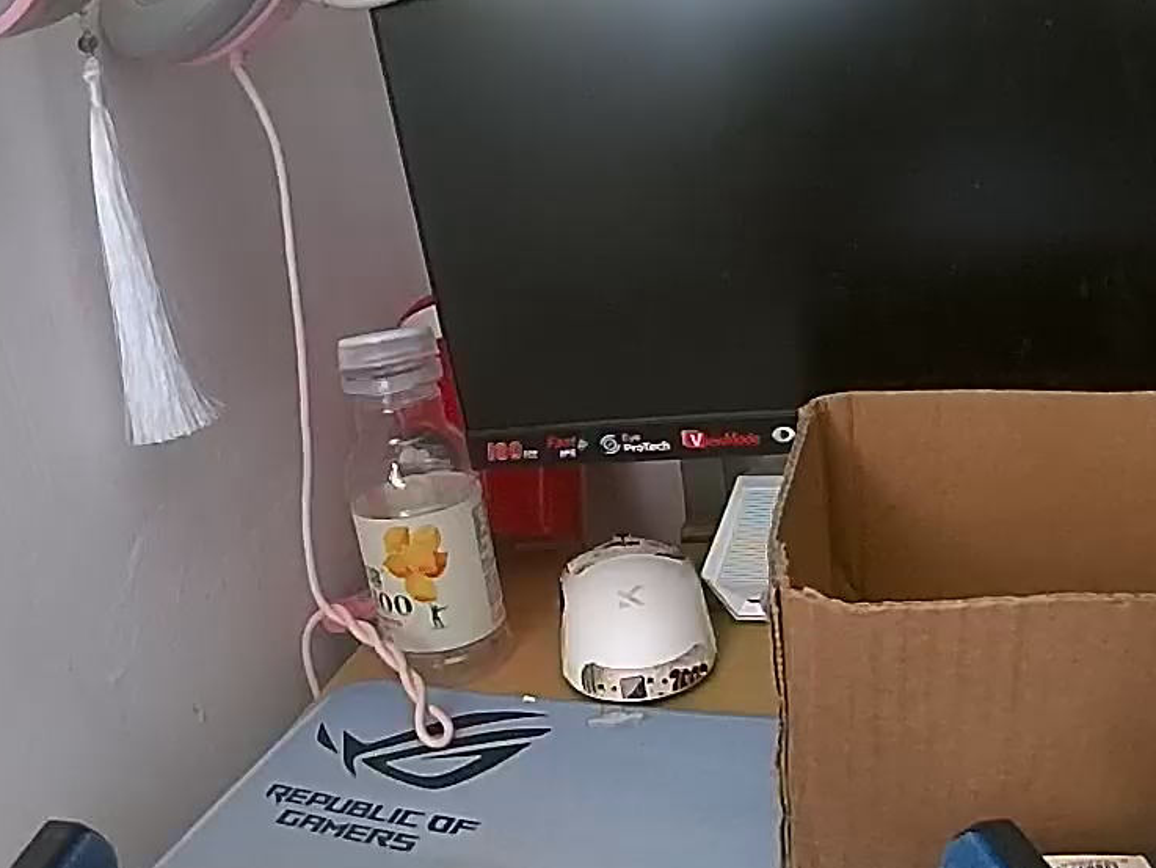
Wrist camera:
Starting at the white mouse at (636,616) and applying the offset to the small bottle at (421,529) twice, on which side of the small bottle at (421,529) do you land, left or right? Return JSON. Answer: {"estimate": "left"}
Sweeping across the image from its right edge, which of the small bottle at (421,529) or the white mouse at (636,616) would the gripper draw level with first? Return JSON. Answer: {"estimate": "the white mouse"}
